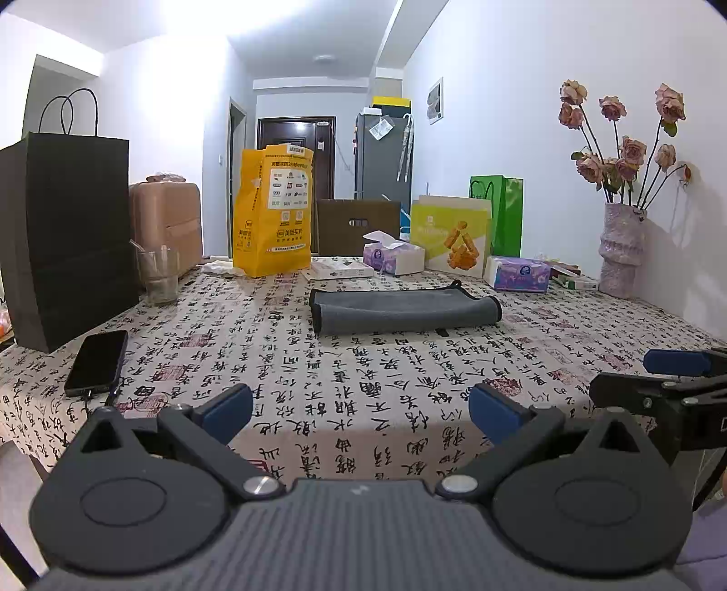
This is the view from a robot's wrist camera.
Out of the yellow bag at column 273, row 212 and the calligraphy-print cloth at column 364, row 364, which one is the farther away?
The yellow bag.

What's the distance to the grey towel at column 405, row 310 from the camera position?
53.6 cm.

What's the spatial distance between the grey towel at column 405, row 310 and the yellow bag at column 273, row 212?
40.2 cm.

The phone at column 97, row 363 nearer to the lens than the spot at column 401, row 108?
Yes.

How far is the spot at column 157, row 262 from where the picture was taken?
55.4 cm.

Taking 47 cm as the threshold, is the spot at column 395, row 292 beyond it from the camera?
Yes.

